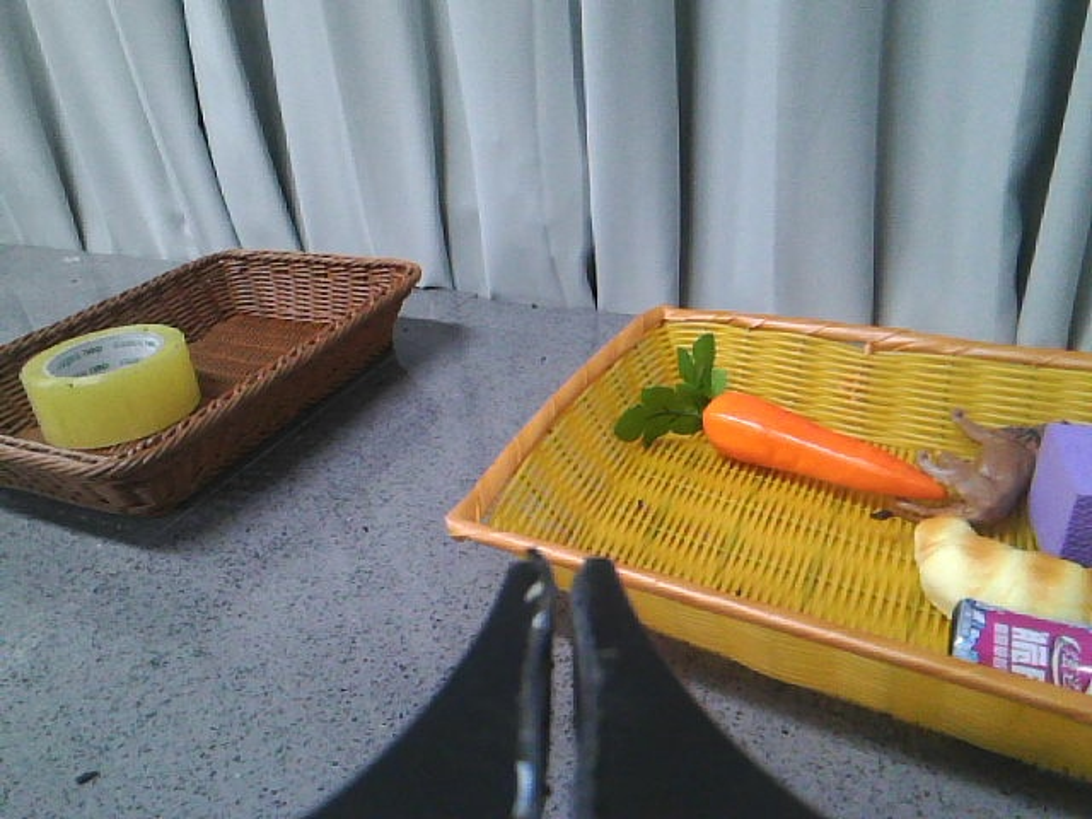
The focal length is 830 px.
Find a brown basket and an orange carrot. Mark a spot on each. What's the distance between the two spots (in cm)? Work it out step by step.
Brown basket: at (278, 325), depth ≈ 78.5 cm
Orange carrot: at (753, 430), depth ≈ 50.0 cm
Difference in the image plane ≈ 38.6 cm
Depth difference = 78.5 − 50.0 = 28.5 cm
Straight-line distance = √(difference in the image plane² + depth difference²) = √(38.6² + 28.5²) = 48.0 cm
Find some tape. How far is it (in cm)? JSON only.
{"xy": [115, 384], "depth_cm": 58.3}
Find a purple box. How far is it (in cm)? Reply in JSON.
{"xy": [1060, 495], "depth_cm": 40.3}
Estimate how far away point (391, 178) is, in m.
0.81
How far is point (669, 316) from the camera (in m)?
0.60
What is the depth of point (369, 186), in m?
0.82
